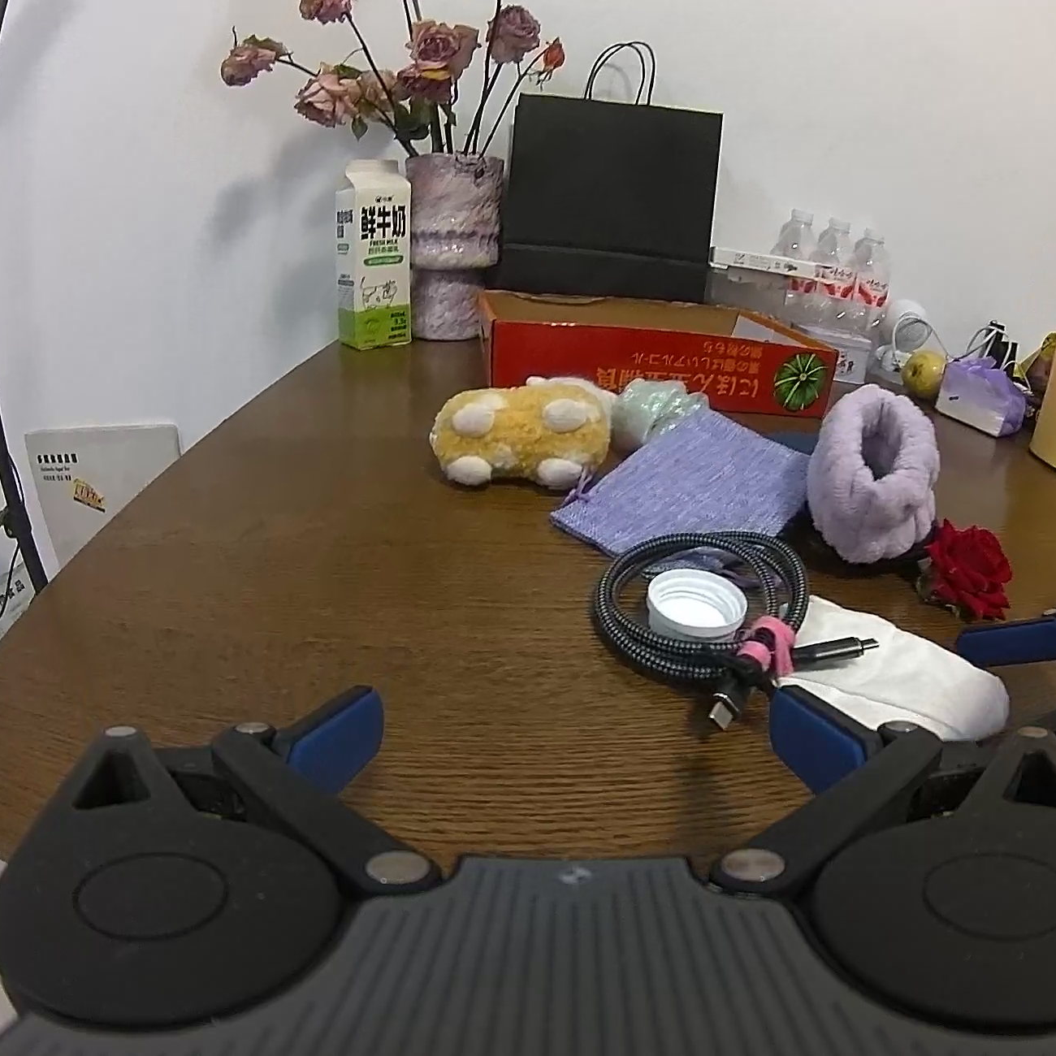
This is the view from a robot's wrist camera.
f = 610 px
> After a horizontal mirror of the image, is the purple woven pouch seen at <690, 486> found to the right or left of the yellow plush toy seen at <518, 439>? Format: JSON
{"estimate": "left"}
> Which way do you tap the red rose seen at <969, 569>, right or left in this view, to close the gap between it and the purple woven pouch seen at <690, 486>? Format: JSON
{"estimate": "left"}
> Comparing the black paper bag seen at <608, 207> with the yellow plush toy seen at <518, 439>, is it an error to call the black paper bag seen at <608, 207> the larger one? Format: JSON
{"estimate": "no"}
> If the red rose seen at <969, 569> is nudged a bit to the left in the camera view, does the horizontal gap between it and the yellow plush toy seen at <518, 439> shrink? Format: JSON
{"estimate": "yes"}
